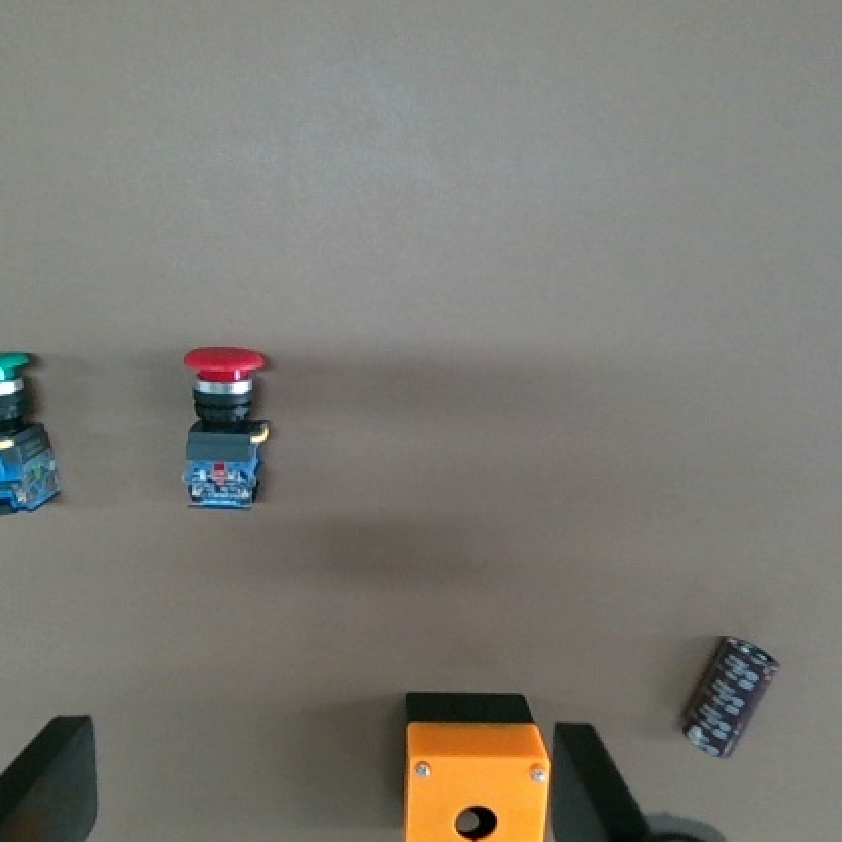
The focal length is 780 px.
how much sideways and how much vertical for the gripper to target the orange box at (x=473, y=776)
(a) 5.9cm right; 13.0cm up
(b) 5.9cm left; 13.0cm down
(c) 5.9cm right; 13.0cm down
(d) 5.9cm left; 13.0cm up
Answer:
c
Left or right of the claw is the red cap?
(a) left
(b) right
Answer:
a
How far ahead, along the approach direction, is the orange box from the gripper fingers?
(a) 22.0cm
(b) 46.6cm
Answer:
a
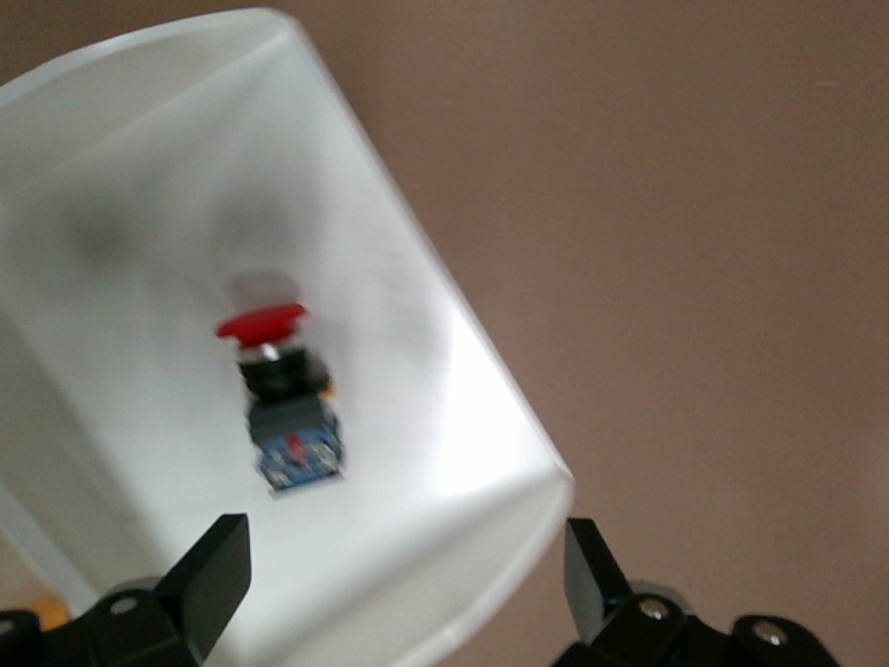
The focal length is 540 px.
how much sideways and how much vertical for the gripper to target the red cap
(a) 7.2cm left; 5.4cm up
(b) 7.2cm right; 5.4cm up
(c) 7.2cm left; 5.4cm down
(d) 7.2cm right; 5.4cm down
Answer:
a
How far ahead, along the approach direction, is the red cap from the gripper fingers?
(a) 6.1cm
(b) 9.2cm
Answer:
b
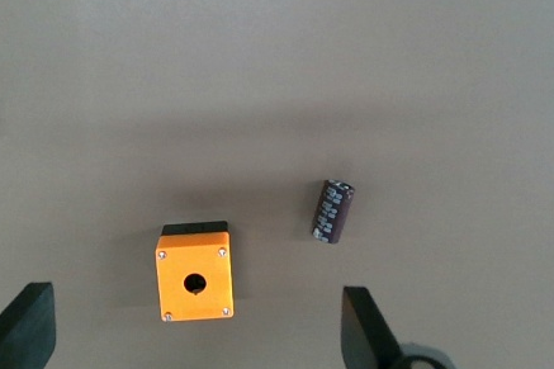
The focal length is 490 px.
How far ahead, along the approach direction, is the dark capacitor from the gripper fingers?
(a) 10.7cm
(b) 19.2cm
(c) 34.3cm
(d) 61.5cm
Answer:
c
